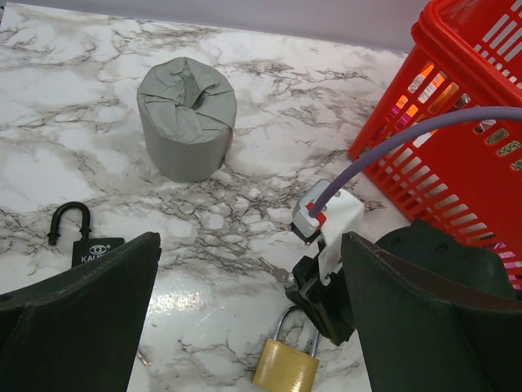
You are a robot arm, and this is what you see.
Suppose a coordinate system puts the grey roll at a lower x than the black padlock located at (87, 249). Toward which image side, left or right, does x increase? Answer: left
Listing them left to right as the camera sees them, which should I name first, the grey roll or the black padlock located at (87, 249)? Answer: the black padlock
